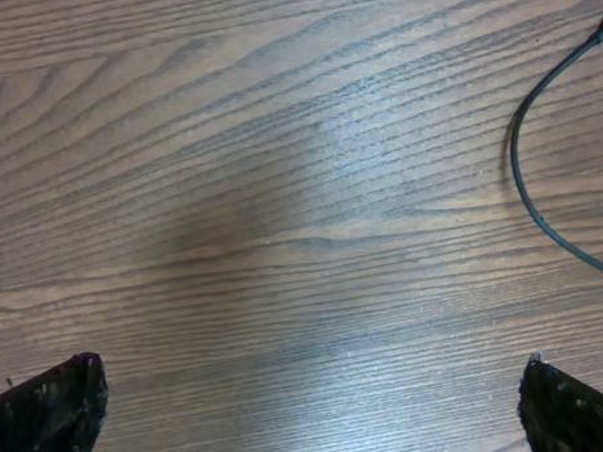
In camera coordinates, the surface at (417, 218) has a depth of 10 inches.
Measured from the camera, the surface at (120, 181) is 10 inches away.
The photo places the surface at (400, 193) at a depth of 10 inches.
